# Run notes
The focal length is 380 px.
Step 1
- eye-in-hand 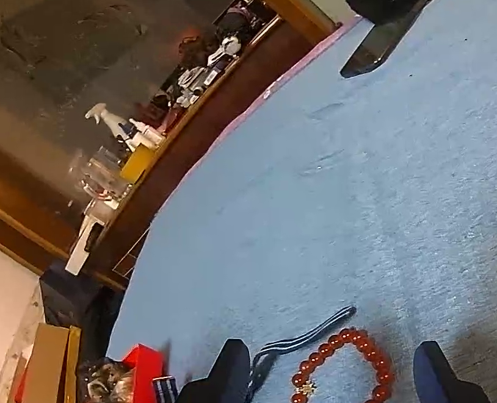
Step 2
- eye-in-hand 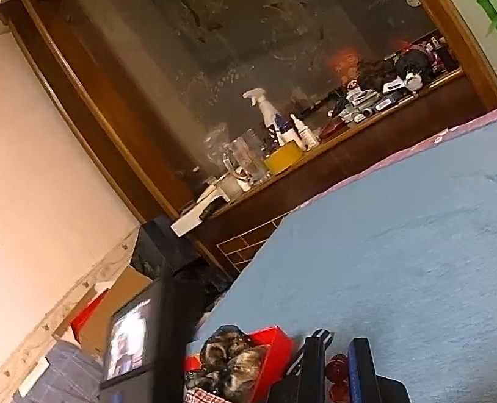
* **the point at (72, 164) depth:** 1.83 m
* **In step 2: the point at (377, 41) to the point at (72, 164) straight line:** 1.59 m
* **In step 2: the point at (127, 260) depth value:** 1.86 m
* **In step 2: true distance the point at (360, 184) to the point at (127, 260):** 1.45 m
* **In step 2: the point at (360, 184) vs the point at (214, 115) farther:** the point at (214, 115)
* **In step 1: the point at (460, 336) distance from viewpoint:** 0.13 m
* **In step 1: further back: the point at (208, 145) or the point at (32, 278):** the point at (32, 278)
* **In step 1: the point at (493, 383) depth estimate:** 0.11 m
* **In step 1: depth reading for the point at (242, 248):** 0.37 m
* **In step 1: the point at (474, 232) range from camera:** 0.16 m
